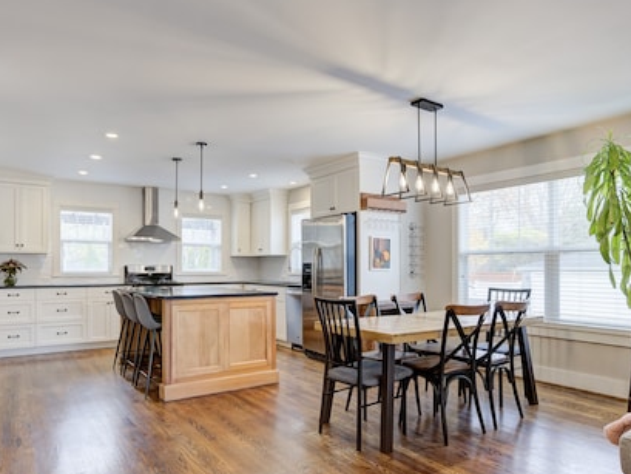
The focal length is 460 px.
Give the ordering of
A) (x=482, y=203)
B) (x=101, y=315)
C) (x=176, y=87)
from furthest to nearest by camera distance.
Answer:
(x=101, y=315)
(x=482, y=203)
(x=176, y=87)

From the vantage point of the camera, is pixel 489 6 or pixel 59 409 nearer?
pixel 489 6

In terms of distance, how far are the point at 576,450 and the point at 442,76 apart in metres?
2.63

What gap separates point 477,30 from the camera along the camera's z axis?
262cm

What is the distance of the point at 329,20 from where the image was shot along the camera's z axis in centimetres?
253

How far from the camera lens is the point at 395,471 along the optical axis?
2.56 m

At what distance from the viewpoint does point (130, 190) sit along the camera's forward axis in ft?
24.5

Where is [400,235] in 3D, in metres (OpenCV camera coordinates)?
(1.09, -0.01, 5.83)

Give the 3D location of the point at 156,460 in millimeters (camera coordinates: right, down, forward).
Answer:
(-981, 1386, 2749)

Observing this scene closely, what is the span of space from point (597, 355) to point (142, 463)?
3.98 metres

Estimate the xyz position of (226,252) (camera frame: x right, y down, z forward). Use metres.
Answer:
(-1.64, 0.30, 8.36)

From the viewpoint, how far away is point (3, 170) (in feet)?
20.4

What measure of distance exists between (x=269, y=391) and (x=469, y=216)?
10.2 ft

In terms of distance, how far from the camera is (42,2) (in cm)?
239

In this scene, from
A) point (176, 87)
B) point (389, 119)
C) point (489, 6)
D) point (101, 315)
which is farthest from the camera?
point (101, 315)

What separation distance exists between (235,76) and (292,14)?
898mm

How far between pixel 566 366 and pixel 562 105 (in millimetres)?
2464

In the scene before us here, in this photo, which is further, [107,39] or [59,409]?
[59,409]

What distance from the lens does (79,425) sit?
3392mm

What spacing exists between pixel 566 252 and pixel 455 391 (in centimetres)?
175

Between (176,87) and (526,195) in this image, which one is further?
(526,195)

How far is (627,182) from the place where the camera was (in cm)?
340

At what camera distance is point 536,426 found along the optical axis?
3.27 metres
